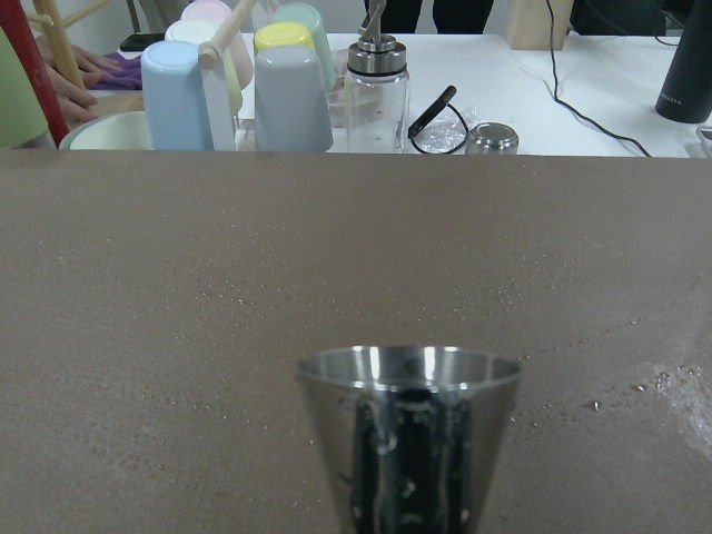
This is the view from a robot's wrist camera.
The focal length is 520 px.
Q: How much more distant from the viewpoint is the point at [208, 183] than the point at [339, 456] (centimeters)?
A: That's about 19.7 cm.
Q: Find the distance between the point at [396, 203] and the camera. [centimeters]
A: Estimated at 37.5 cm.
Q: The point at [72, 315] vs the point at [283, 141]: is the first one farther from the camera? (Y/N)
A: N
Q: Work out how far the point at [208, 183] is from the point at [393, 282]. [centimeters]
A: Close to 17.6 cm.
